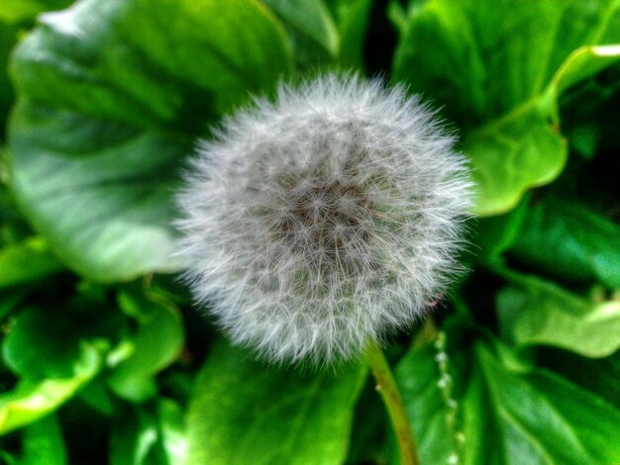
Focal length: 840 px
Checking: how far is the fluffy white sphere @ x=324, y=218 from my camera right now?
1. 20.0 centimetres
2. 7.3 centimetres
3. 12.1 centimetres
3
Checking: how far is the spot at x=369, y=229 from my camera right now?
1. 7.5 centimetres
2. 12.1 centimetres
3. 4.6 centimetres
2
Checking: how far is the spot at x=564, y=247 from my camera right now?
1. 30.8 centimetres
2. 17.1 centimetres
2
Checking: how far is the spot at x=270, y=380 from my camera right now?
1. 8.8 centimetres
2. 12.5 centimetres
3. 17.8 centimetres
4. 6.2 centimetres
3
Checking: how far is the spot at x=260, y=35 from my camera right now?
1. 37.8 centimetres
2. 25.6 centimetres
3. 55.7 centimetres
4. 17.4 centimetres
4
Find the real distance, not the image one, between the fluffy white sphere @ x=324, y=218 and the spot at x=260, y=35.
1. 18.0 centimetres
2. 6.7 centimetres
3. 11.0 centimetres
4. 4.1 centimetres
2
